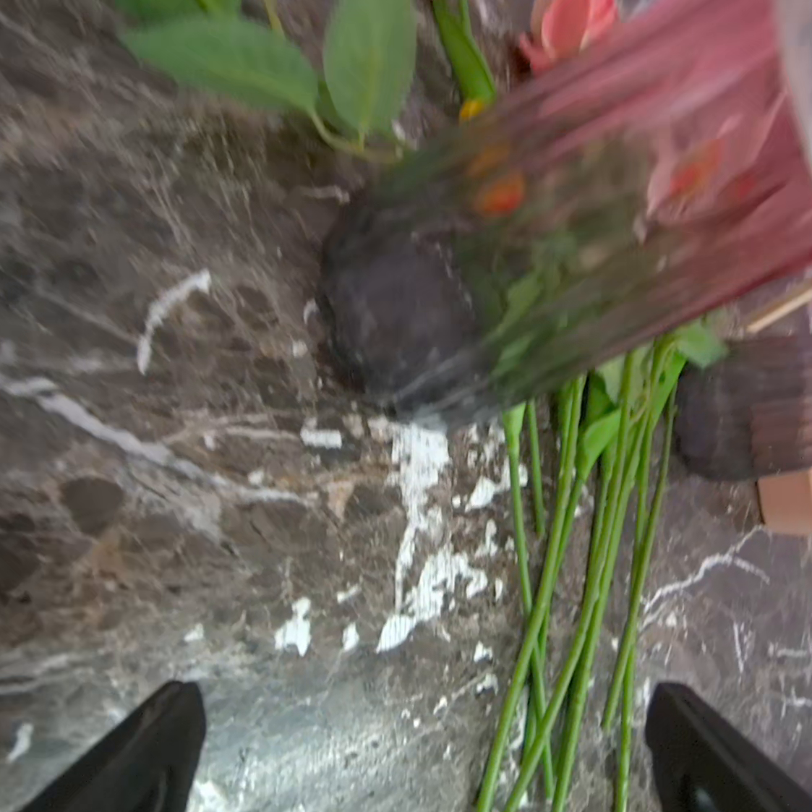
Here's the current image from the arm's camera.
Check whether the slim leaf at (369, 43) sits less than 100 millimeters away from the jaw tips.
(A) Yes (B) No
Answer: (B)
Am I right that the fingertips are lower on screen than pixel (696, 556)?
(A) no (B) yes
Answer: (B)
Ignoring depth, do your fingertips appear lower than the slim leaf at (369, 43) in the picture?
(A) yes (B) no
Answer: (A)
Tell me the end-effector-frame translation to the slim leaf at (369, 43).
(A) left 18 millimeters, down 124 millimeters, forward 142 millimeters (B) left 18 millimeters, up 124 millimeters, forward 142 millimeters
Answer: (B)
